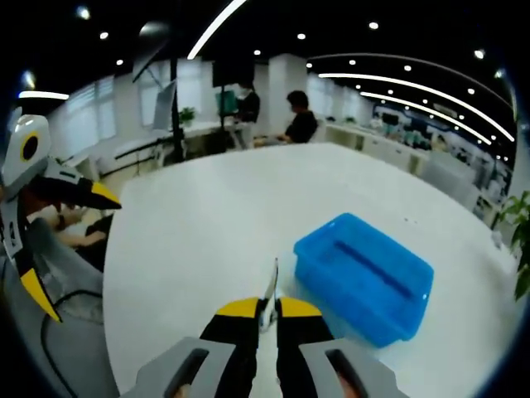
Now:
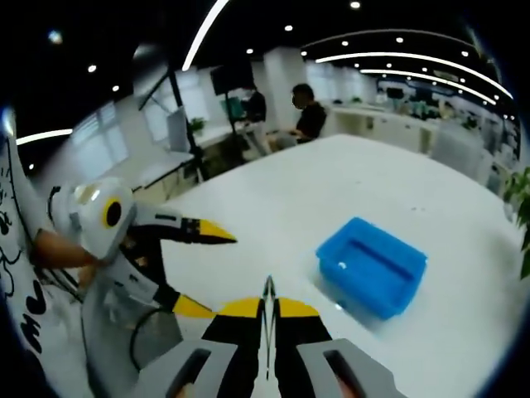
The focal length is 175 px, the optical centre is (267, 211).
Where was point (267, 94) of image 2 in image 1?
[263, 98]
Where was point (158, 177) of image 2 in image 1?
[132, 148]
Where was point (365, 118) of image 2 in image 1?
[356, 137]
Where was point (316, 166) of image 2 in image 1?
[302, 164]
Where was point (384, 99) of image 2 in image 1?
[378, 123]
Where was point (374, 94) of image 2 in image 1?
[369, 118]
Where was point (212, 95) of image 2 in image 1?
[209, 87]
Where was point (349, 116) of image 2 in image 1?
[341, 132]
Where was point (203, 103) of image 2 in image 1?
[199, 95]
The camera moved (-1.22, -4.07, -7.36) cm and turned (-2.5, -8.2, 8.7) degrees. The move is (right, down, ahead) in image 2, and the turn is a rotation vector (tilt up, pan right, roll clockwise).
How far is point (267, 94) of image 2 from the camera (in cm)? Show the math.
In image 1: (263, 98)
Lens distortion: too large to triangulate
Estimated depth ~ 379.9 cm
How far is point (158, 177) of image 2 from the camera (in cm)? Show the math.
In image 1: (132, 148)
Lens distortion: too large to triangulate
Estimated depth ~ 64.1 cm
